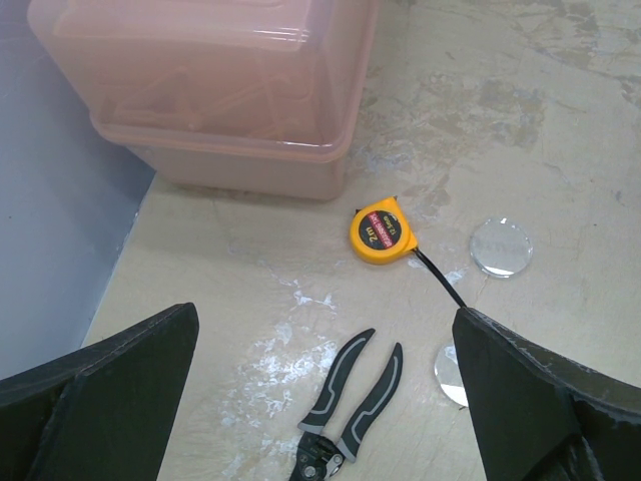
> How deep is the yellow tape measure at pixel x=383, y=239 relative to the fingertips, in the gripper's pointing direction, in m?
0.19 m along the approach axis.
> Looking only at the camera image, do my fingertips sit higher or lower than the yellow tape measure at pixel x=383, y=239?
In the camera image, the fingertips appear lower than the yellow tape measure at pixel x=383, y=239.
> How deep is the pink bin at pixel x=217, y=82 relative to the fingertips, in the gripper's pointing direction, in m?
0.19 m along the approach axis.
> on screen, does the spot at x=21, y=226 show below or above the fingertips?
The spot at x=21, y=226 appears above the fingertips in the shot.
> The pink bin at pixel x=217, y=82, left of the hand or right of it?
Pretty sure it's left.
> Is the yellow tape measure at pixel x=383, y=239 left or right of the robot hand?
Right, judging by the image.
